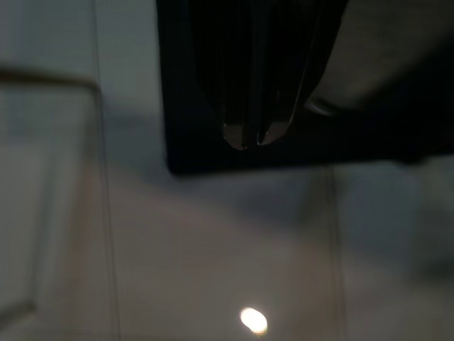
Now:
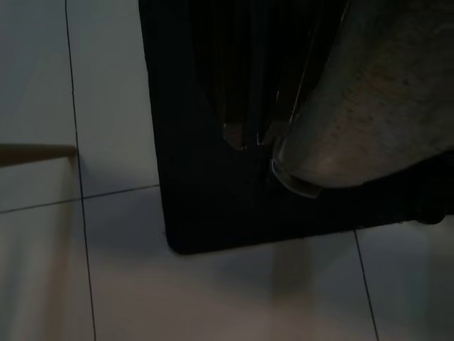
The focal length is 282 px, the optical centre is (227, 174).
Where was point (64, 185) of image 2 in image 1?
[86, 113]
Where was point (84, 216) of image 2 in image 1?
[102, 141]
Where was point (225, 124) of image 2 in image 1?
on the gripper
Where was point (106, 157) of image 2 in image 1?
[121, 88]
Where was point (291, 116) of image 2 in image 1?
on the gripper
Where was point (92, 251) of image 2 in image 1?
[109, 171]
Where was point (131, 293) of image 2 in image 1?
[142, 208]
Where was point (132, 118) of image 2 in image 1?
[144, 51]
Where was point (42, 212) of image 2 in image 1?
[68, 137]
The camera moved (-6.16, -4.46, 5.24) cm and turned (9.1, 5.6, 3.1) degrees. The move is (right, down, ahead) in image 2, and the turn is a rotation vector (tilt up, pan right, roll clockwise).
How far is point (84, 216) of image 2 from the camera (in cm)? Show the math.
In image 1: (102, 141)
Lens distortion: small
With the camera's turn undone = (102, 141) rotated by (-9.1, -5.6, -3.1) degrees = (68, 193)
Shift in y = 193 - 216 = -23 px
Pixels from centre = 193 - 174 = 19 px
Depth = (focal length * move down - pixels from centre * move ahead) / shift = (282 * (-4.46) - 19 * 5.24) / (-23) = (-1257.72 - 99.56) / (-23) = -1357.28 / (-23) = 59.0 cm
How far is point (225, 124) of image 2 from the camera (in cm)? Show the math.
In image 1: it moves with the camera, so can't triangulate
Depth: about 8.7 cm
